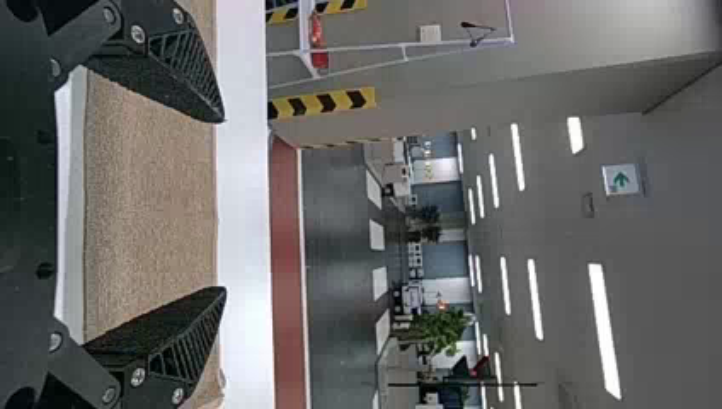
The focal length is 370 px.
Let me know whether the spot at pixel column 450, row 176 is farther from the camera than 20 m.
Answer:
No
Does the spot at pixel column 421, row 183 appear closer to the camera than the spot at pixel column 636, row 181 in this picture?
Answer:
No
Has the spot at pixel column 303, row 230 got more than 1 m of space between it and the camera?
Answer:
Yes
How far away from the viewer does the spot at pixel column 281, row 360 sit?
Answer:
2.59 m
